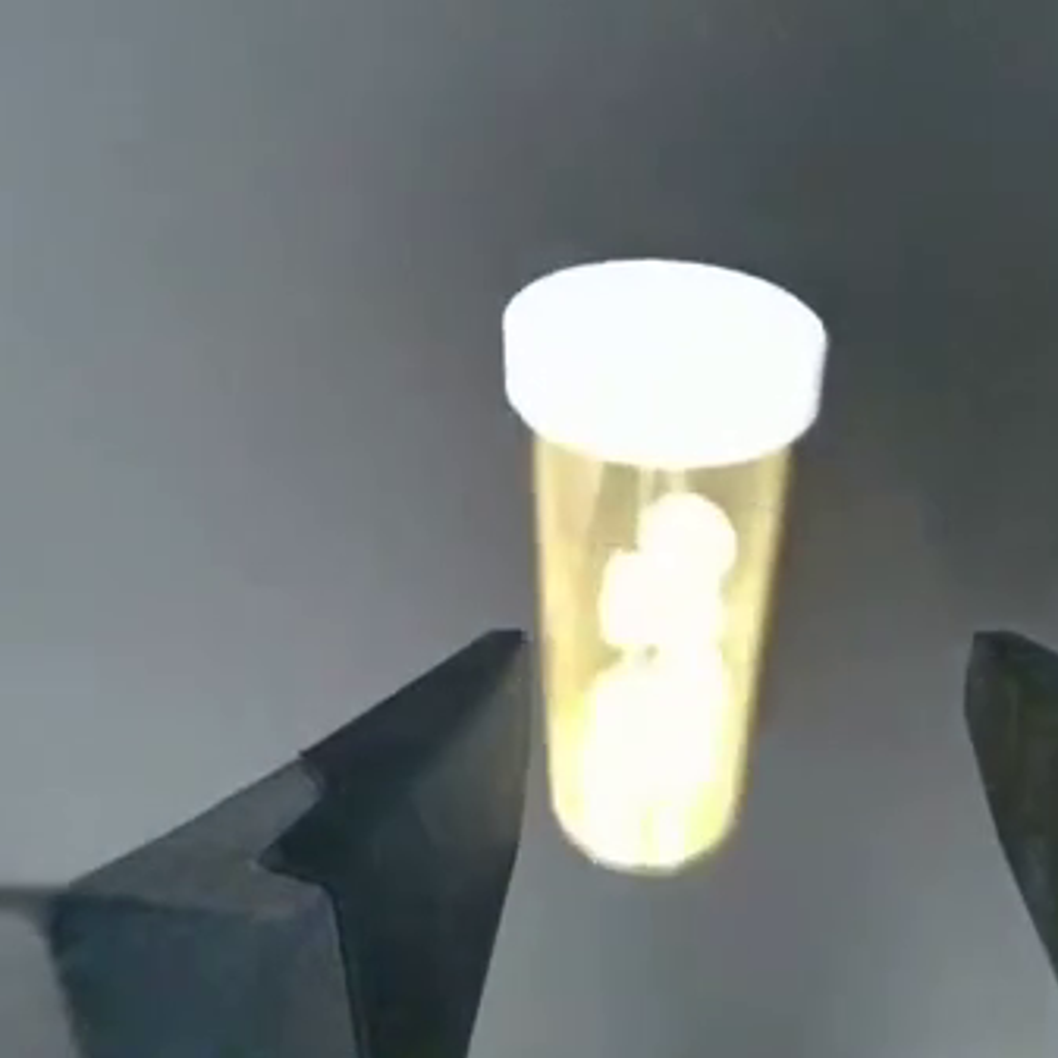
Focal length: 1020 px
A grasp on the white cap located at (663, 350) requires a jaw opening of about 2.9 centimetres.
